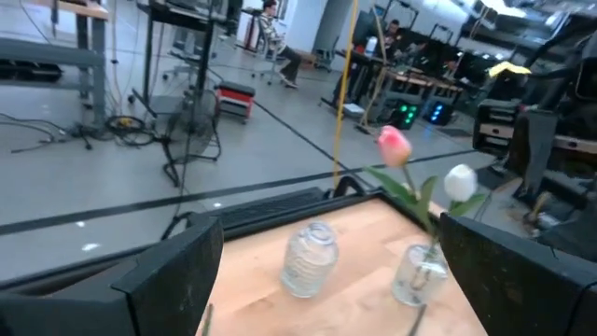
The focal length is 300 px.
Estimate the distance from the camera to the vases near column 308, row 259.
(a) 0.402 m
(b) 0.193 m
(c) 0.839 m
(a)
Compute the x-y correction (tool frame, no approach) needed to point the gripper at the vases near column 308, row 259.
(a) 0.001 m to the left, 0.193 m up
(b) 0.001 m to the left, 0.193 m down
(b)
